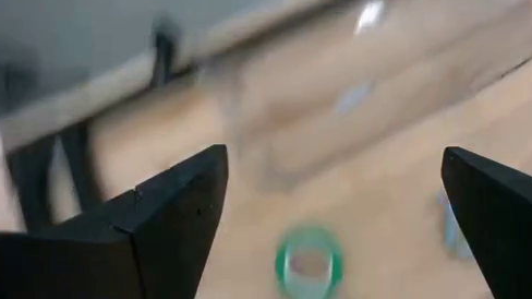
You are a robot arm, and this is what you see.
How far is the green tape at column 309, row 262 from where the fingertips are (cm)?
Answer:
26 centimeters
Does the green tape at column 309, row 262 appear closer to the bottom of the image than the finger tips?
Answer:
yes
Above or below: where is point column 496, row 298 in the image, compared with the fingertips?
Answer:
below
